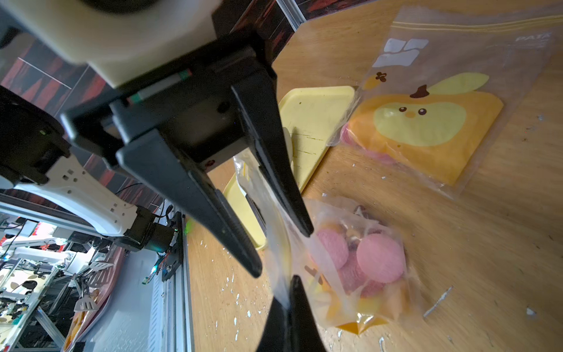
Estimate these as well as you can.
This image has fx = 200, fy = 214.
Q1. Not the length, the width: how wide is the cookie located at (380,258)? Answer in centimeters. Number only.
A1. 4.1

